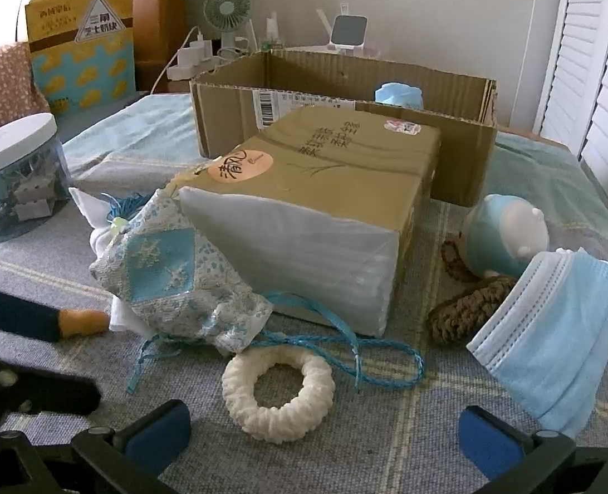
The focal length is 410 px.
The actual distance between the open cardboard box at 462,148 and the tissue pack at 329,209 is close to 141 mm.
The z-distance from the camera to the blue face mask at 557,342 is 134 mm.
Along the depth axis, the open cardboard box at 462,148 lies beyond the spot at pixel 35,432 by 113 mm.
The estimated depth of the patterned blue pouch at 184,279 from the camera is 162 mm.
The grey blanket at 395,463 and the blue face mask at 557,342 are 77 mm apart.
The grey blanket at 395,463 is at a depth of 131 mm.
